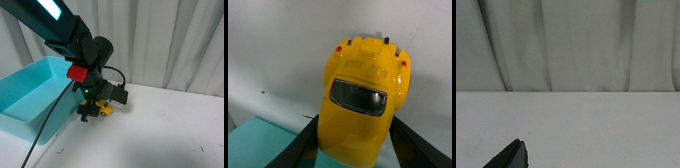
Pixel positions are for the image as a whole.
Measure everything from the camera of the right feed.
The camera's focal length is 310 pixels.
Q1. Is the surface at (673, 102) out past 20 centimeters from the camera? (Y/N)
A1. Y

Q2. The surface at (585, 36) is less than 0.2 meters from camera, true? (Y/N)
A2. N

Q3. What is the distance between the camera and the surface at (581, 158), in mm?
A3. 446

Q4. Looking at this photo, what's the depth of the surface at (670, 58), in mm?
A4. 492

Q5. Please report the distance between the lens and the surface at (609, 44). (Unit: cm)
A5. 49.3

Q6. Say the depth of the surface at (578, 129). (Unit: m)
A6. 0.499

